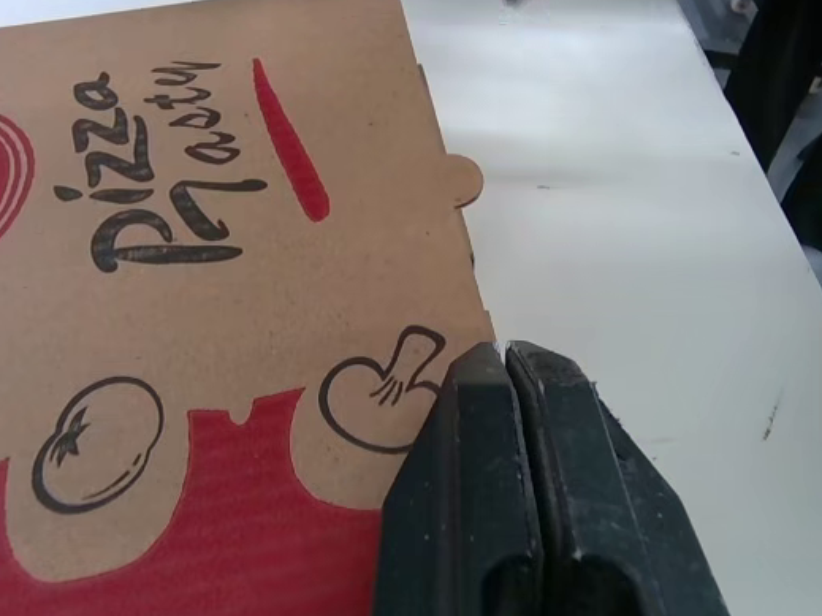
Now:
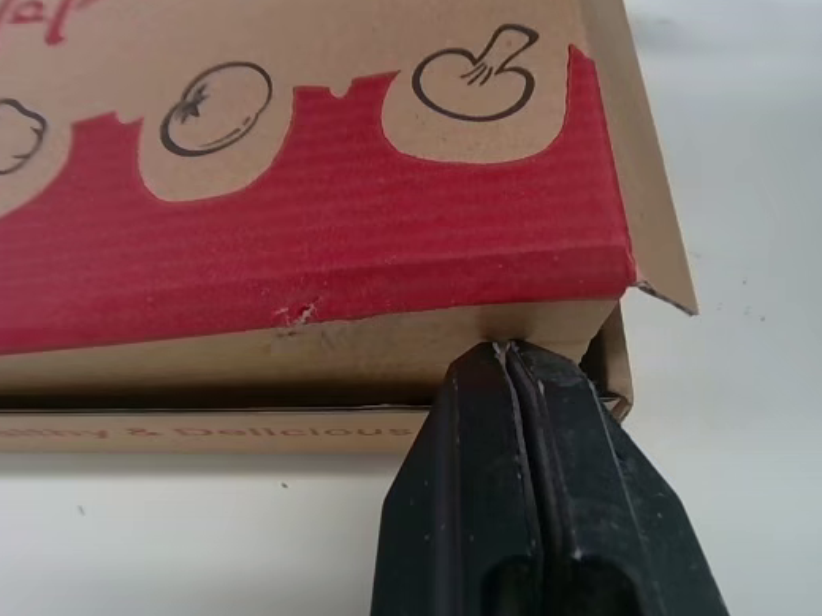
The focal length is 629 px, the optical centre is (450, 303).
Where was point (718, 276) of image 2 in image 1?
hidden
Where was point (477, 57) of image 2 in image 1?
[385, 369]
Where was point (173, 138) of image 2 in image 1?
[48, 487]
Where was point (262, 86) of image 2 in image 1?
[151, 410]
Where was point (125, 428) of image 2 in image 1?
out of view
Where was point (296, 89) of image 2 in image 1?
[191, 414]
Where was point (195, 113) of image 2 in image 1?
[74, 450]
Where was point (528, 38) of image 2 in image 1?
[435, 345]
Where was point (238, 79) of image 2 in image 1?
[123, 401]
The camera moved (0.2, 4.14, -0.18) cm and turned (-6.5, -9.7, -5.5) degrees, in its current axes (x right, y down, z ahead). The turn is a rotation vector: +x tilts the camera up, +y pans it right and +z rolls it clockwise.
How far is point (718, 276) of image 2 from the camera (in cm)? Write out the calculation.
In image 1: hidden, so can't triangulate
Estimated depth: about 17.8 cm
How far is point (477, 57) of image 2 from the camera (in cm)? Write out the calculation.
In image 1: (385, 369)
Lens distortion: small
Corrected for the turn = (385, 369) rotated by (6.5, 9.7, 5.5) degrees = (489, 296)
Disparity in y = 296 - 57 = 239 px
Pixels from centre = 296 - 303 = -7 px
Depth = (focal length * move down - pixels from centre * move ahead) / disparity = (629 * 4.14 - (-7) * (-0.18)) / 239 = (2604.06 - 1.26) / 239 = 2602.8 / 239 = 10.9 cm
